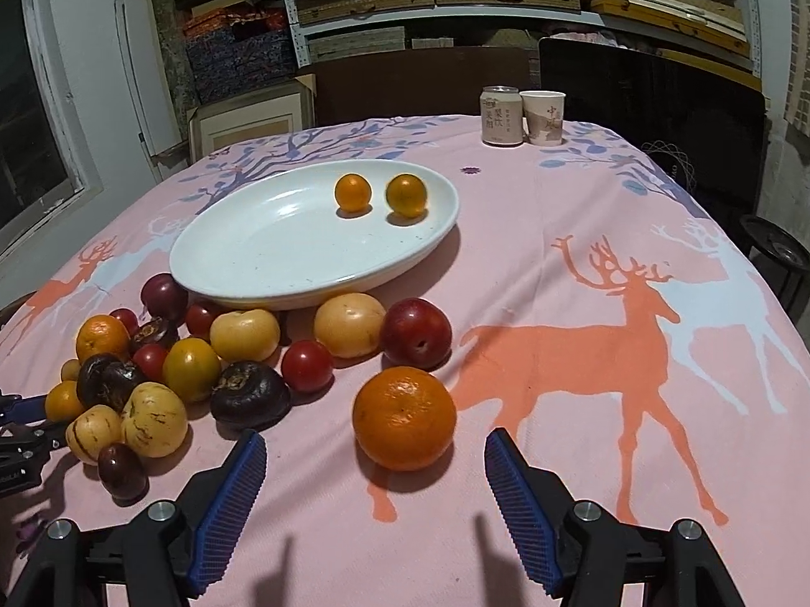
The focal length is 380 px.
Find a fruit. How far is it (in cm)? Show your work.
Pixel: (404, 416)
Opposite edges: (371, 378), (436, 459)
Apparent size = sqrt((436 - 371)^2 + (459 - 378)^2) = 104 px
Actual size: about 4.4 cm
Distance = focal length * actual size / apparent size = 380 * 4.4 / 104 = 16.1 cm
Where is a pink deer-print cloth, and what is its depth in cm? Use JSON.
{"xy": [639, 360], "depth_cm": 18.6}
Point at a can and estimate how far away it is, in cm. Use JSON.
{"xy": [500, 102], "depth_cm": 45.6}
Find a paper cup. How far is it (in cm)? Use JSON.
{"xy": [542, 105], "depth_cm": 44.7}
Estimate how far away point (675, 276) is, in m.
0.231
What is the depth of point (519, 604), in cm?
11.1
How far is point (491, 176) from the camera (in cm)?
41.2
